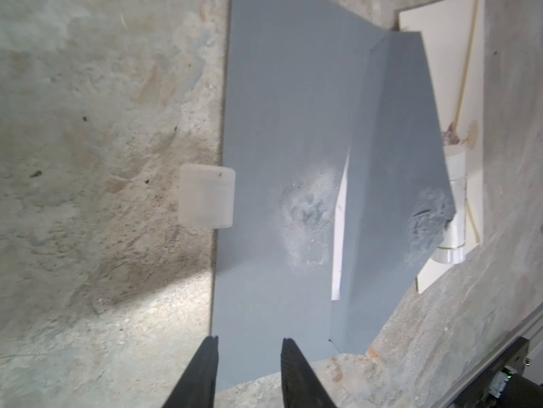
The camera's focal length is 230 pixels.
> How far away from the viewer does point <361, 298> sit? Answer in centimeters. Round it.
19 centimeters.
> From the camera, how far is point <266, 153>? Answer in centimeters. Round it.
13 centimeters.
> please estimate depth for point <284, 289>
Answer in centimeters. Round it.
15 centimeters.
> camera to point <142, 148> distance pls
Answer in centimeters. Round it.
10 centimeters.
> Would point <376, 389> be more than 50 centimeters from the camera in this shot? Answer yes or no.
No.
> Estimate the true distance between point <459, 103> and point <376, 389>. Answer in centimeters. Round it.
26 centimeters.
